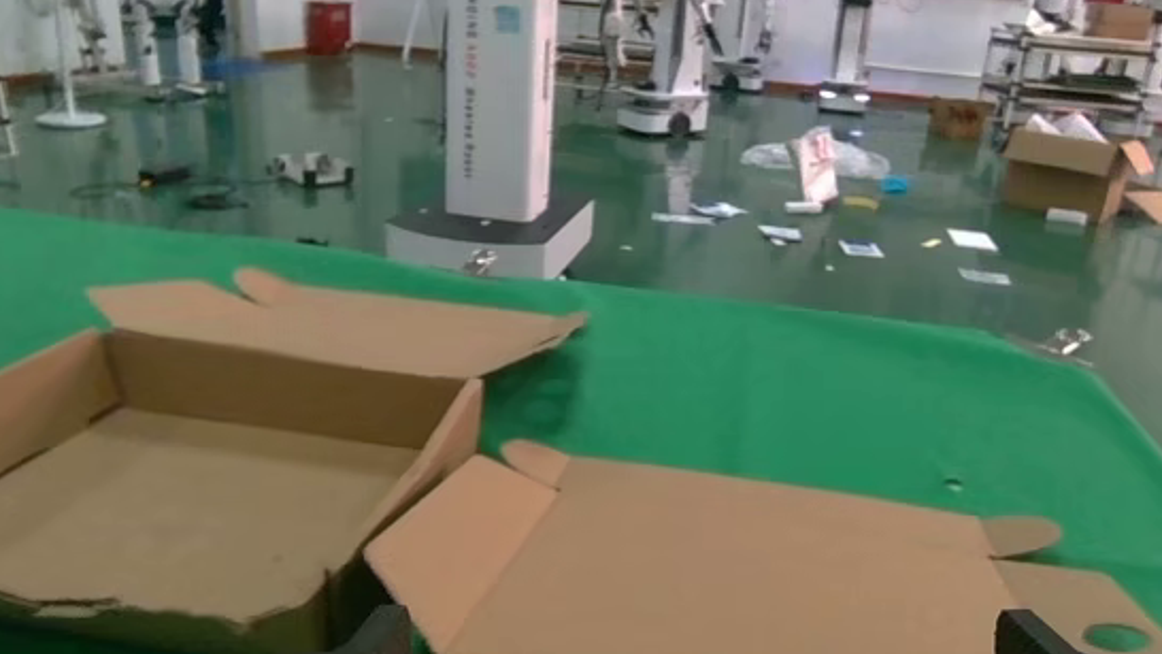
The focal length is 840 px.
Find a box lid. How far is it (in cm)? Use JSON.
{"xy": [352, 329], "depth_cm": 62.6}
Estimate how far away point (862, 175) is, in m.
4.894
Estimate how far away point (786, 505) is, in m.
0.469
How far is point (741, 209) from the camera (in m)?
4.192
